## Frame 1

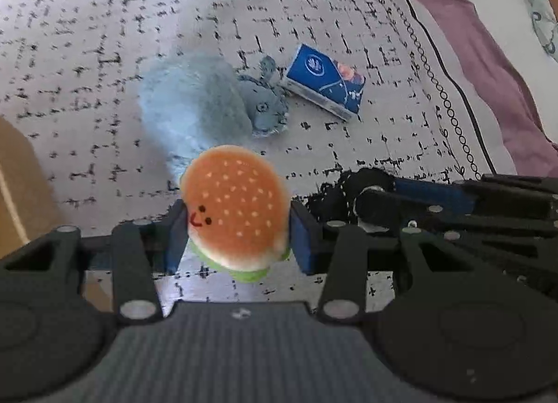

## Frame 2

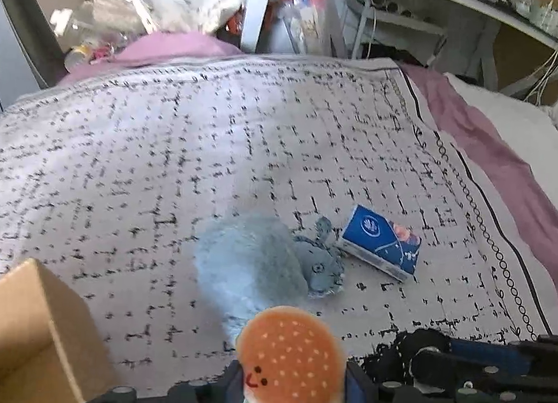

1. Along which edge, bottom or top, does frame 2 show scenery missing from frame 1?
Top
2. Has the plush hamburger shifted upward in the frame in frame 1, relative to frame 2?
Yes
